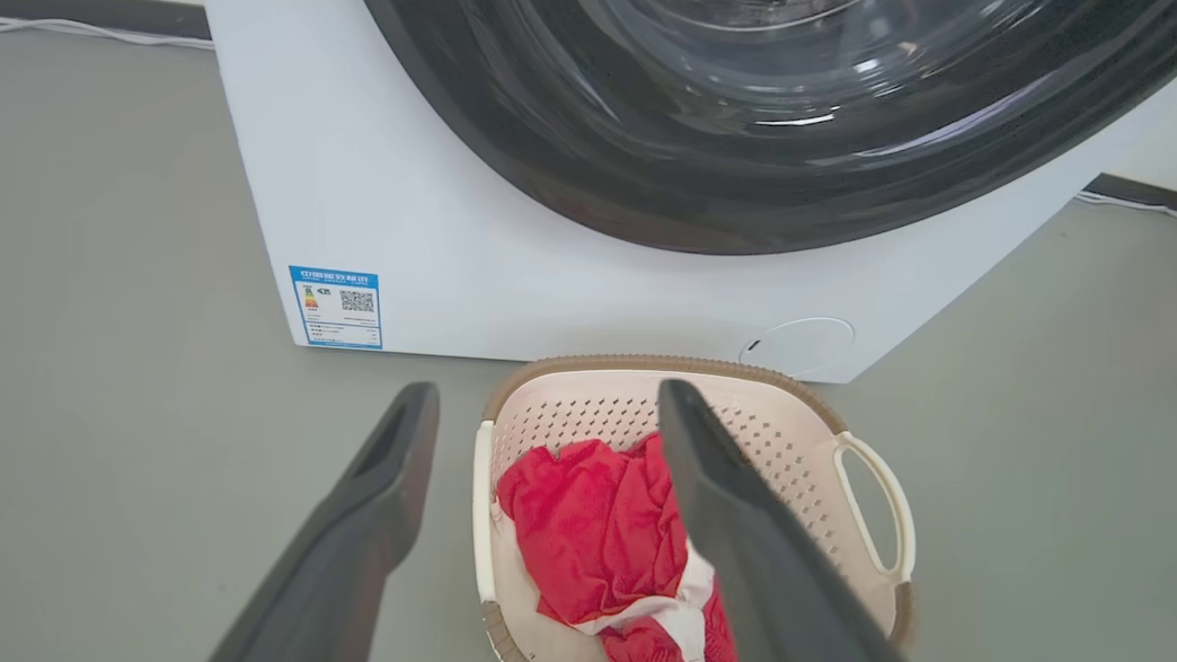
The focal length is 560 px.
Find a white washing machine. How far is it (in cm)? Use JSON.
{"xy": [691, 141], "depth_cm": 36.7}
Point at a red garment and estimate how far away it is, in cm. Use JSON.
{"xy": [591, 504], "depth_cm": 49.3}
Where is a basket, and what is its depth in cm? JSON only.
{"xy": [572, 397], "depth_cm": 48.2}
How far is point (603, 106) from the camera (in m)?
0.345
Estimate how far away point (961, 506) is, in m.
0.658
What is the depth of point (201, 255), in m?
0.593
